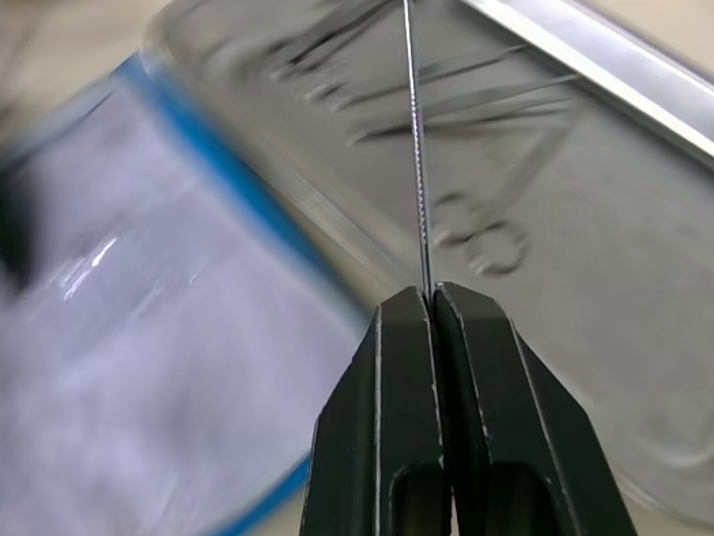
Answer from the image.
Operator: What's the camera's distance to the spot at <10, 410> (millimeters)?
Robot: 160
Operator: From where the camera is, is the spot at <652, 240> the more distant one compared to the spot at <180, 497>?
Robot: yep
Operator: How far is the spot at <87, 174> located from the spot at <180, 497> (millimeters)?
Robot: 120
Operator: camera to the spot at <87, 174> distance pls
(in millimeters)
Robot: 198
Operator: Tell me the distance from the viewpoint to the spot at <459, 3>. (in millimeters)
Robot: 289
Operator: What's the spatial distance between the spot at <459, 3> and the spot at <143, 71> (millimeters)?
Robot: 172
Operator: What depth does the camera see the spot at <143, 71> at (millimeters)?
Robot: 218
